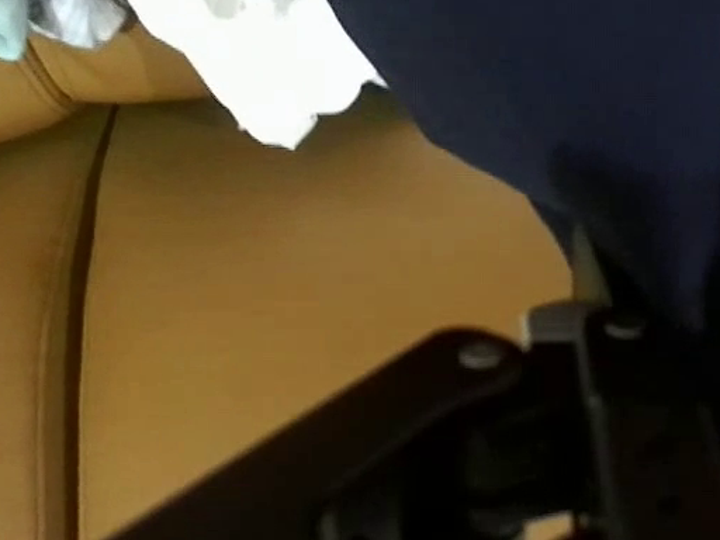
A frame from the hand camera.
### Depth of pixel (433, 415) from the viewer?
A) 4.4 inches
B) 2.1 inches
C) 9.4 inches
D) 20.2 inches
A

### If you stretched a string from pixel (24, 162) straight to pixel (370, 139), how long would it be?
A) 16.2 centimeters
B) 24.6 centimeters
B

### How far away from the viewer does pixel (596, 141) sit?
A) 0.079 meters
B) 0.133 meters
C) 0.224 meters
B

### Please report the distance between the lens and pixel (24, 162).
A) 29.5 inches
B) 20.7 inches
A

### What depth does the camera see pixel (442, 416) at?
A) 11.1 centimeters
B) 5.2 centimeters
A

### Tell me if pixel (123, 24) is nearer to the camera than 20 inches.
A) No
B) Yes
A

